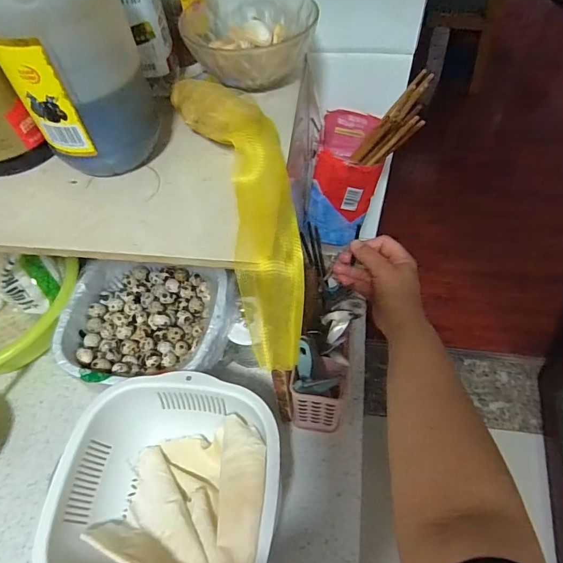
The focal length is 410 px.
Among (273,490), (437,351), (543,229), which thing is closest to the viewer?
(437,351)

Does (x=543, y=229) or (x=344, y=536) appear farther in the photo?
(x=543, y=229)

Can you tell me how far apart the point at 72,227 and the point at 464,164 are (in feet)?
7.707

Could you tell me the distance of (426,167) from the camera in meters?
2.241

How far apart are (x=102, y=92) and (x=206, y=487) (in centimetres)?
47.9

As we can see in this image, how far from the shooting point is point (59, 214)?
0.998 feet

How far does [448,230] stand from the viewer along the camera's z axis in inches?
72.96

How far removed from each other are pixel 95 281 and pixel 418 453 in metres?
0.552

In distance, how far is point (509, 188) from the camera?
7.404 ft

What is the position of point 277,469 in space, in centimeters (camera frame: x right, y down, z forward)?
(-0.5, 22.0, 47.5)

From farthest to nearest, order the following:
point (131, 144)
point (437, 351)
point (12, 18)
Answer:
point (437, 351)
point (131, 144)
point (12, 18)

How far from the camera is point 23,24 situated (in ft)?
0.730

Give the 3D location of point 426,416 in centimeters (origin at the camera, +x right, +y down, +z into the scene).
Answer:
(13.2, 12.3, 37.4)

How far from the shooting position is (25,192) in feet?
1.057

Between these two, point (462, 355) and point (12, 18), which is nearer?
point (12, 18)

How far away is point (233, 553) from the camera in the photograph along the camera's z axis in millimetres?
435

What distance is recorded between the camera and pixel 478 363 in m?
1.459

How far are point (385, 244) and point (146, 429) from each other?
0.422 m

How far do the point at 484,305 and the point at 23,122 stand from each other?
1.587 m

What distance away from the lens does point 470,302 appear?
1.571 meters

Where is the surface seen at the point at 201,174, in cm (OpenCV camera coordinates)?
(-6.3, -8.4, 32.2)

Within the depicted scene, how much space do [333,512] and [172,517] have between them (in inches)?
8.21

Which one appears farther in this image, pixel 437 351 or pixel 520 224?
pixel 520 224
